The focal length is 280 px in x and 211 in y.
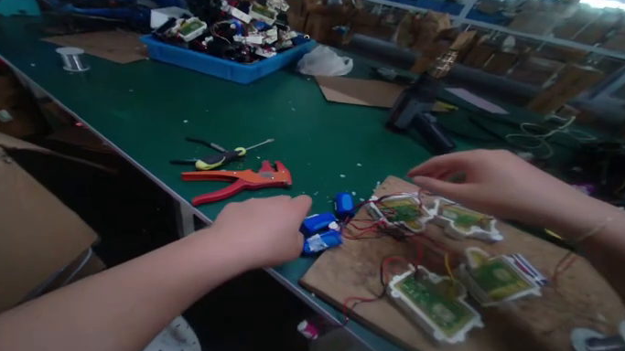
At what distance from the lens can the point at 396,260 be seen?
1.240 ft

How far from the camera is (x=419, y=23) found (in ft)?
14.475

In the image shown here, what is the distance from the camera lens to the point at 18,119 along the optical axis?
137.0 centimetres

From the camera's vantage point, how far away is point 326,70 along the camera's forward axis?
3.185ft

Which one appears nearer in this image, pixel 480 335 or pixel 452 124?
pixel 480 335

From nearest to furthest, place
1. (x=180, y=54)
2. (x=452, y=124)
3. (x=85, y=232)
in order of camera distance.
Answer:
1. (x=85, y=232)
2. (x=180, y=54)
3. (x=452, y=124)

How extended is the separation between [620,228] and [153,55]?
107.6 cm

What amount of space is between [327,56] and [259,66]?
282mm

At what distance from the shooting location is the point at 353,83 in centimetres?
99.8

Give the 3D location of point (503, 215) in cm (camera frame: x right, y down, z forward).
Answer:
(16.0, 4.5, 26.5)

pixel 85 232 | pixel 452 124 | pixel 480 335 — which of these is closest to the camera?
pixel 480 335

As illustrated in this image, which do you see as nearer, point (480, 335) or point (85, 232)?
point (480, 335)

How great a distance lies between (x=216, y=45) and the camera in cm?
75.5

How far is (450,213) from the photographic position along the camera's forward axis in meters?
0.478

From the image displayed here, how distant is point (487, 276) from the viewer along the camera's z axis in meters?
0.386

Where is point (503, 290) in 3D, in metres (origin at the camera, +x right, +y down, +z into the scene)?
(0.227, 0.184, 0.380)

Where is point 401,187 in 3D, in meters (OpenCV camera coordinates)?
(0.150, 0.027, 0.512)

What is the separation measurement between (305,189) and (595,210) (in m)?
0.331

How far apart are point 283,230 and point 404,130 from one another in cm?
57.2

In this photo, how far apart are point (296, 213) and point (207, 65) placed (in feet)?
2.380

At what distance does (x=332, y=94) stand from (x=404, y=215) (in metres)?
0.585

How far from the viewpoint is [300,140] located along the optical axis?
610 mm
